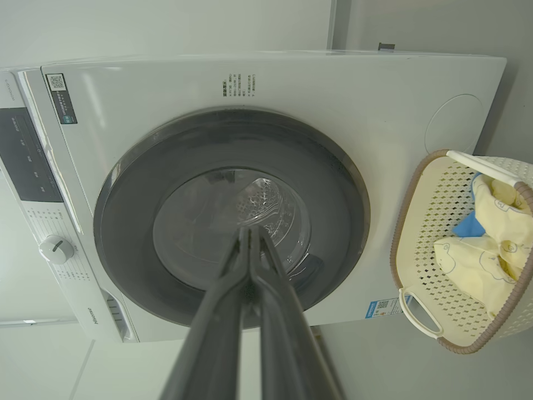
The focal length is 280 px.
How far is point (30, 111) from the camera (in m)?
0.382
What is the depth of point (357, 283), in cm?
61.8
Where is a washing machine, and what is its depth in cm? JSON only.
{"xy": [161, 151], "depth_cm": 39.1}
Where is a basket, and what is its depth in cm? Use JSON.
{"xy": [435, 188], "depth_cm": 48.6}
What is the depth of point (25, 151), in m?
0.414
